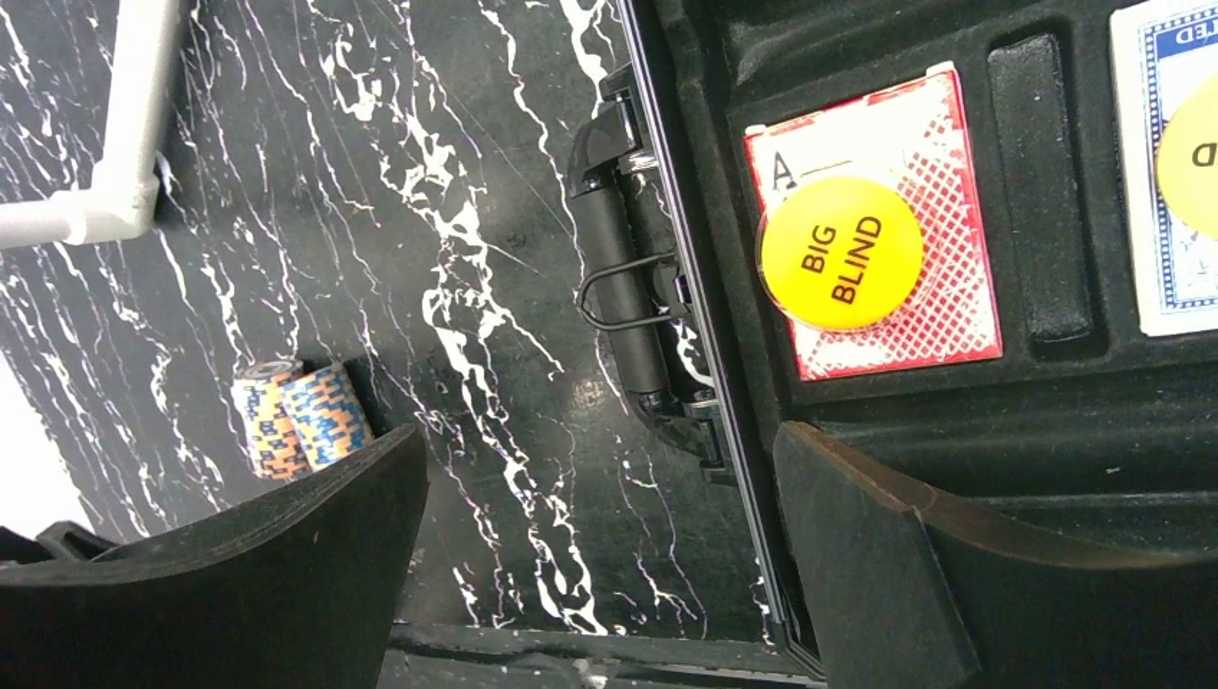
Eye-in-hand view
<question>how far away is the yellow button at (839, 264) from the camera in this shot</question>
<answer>About 19.7 centimetres</answer>
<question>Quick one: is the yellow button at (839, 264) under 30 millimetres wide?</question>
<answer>Nope</answer>
